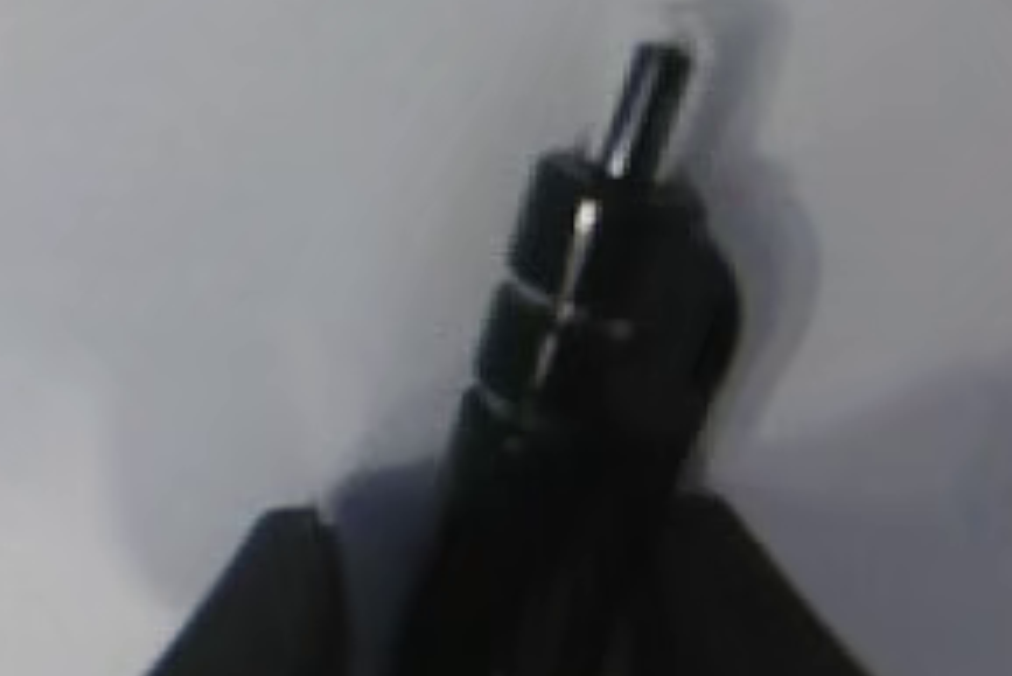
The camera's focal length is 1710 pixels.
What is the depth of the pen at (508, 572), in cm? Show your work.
Physical span ≈ 1.3 cm
Opposite edges: (433, 549), (620, 608)
Apparent span = √((620 - 433)² + (608 - 549)²) = 196 px
Depth = focal length × physical span / apparent span = 1710 × 1.3 / 196 = 11.3 cm
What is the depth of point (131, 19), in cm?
11.6
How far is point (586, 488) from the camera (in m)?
0.110
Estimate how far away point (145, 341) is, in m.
0.121
